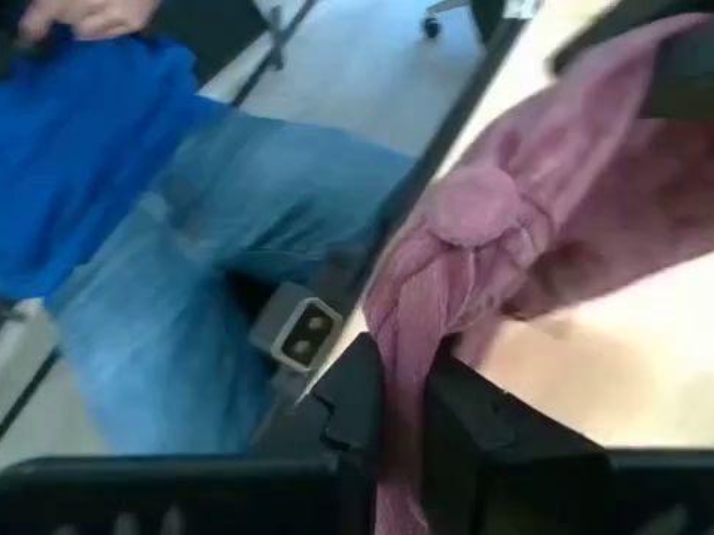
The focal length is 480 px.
Question: When you look at this photo, can you tell me which of the two, the point at <430, 67> or the point at <612, 492>, is positioned farther away from the camera that took it?
Answer: The farther one is the point at <430, 67>.

Question: how far past the point at <390, 422> is the point at <200, 171>, depth-wise
Answer: Estimated 51.3 cm.

Question: Say whether the point at <571, 363> sits closer to the lens than the point at <8, 458> does. True or false?
Answer: true

Question: How far back from the lens is the point at <686, 27>?
Answer: Looks like 10.1 cm.

